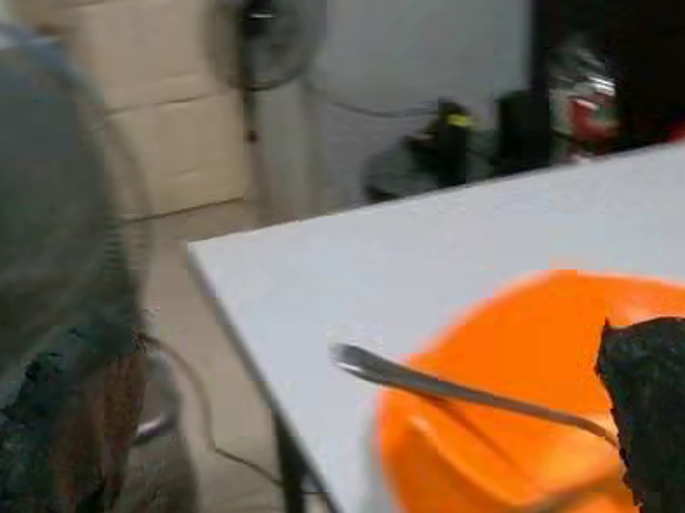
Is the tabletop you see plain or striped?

Plain

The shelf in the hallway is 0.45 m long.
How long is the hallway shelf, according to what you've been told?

The hallway shelf is 0.45 m long.

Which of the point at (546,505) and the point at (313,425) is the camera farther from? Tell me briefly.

The point at (313,425) is further.

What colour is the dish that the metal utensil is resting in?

Orange

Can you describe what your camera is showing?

A bright orange dish with a metal utensil resting in it sits on a white table, with a fan and some blurry dark items in the background.

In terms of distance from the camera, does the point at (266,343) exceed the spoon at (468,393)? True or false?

true

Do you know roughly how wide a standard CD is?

About 12 cm across

